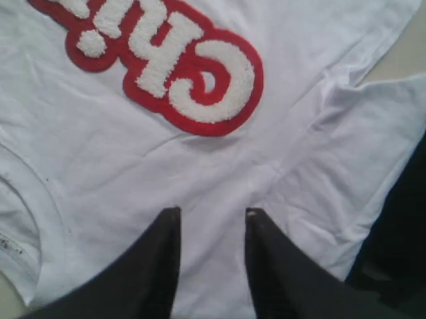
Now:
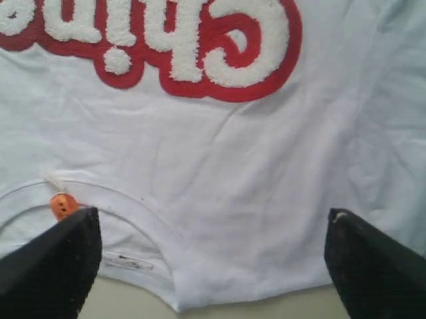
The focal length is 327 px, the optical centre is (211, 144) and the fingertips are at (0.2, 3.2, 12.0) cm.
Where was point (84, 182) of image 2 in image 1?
out of view
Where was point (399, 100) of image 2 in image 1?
[304, 184]
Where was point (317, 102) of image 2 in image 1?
[247, 160]
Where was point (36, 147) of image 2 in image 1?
out of view
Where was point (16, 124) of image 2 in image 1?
out of view
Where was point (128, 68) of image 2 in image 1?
[99, 55]
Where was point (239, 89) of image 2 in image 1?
[191, 121]
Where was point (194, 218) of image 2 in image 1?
[91, 218]
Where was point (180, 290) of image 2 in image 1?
[41, 285]
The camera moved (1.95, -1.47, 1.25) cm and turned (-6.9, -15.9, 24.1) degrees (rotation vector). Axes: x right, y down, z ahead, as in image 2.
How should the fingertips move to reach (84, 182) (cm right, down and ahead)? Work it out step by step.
Match in image 1: out of view, so can't triangulate
Estimated depth ~ 26.4 cm
Right of the camera = (x - centre x) * depth / focal length = (84 - 211) * 26.4 / 327 = -10.3 cm
Down from the camera = (y - centre y) * depth / focal length = (182 - 144) * 26.4 / 327 = 3.1 cm
From the fingertips = (right, down, depth) - fingertips = (-10.3, 3.1, 26.4) - (0.2, 3.2, 12.0) = (-10.5, -0.1, 14.4) cm
Would closing now pinch that exact spot? no
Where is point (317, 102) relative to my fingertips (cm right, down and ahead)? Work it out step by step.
Match in image 1: (247, 160)
Lens distortion: small
Corrected for the turn = (247, 160) rotated by (6.9, 15.9, -24.1) degrees = (337, 84)
Disparity in x = 337 - 317 = 20 px
Pixels from centre = 337 - 211 = 126 px
Depth = (focal length * move right - pixels from centre * move ahead) / disparity = (327 * 1.95 - 126 * 1.25) / 20 = (637.65 - 157.5) / 20 = 480.15 / 20 = 24.0 cm
Right of the camera = (x - centre x) * depth / focal length = (317 - 211) * 24.0 / 327 = 7.8 cm
Down from the camera = (y - centre y) * depth / focal length = (102 - 144) * 24.0 / 327 = -3.1 cm
From the fingertips = (right, down, depth) - fingertips = (7.8, -3.1, 24.0) - (0.2, 3.2, 12.0) = (7.6, -6.3, 12.0) cm
Would closing now pinch that exact spot? no
